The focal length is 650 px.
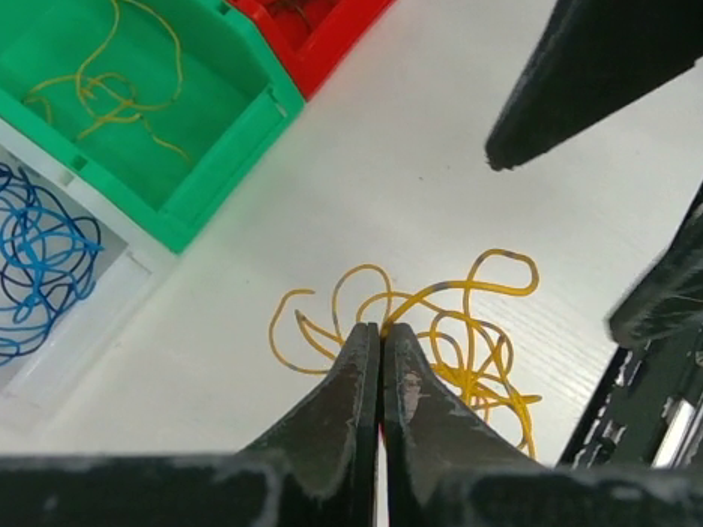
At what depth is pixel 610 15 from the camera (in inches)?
6.58

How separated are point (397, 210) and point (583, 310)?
142 mm

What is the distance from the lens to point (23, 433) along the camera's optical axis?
378mm

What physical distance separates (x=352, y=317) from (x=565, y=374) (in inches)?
5.72

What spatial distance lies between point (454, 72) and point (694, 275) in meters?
0.34

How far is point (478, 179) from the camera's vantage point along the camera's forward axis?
1.426 feet

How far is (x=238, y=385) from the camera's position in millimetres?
395

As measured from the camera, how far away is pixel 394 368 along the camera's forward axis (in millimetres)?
110

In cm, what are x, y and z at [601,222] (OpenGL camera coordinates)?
(17.4, 2.8, -44.0)

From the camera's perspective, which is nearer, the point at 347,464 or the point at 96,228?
the point at 347,464

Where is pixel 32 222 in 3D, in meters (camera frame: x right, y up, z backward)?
(-0.183, 0.024, -0.385)

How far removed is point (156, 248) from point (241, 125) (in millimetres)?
84

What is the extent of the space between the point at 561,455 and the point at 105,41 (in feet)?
1.26

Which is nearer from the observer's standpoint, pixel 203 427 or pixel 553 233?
pixel 203 427

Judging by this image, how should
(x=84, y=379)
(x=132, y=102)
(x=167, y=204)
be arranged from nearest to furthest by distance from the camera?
1. (x=167, y=204)
2. (x=84, y=379)
3. (x=132, y=102)

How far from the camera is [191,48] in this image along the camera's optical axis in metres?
0.41

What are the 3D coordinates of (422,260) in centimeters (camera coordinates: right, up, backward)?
(4.7, 0.2, -42.1)

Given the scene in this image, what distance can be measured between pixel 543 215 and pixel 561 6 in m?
0.28

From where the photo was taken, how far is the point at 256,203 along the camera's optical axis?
1.362ft

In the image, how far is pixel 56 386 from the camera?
355 millimetres

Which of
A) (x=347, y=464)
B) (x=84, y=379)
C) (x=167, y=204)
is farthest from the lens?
(x=84, y=379)

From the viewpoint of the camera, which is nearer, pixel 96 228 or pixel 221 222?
pixel 96 228

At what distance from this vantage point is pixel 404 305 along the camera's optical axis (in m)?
0.41
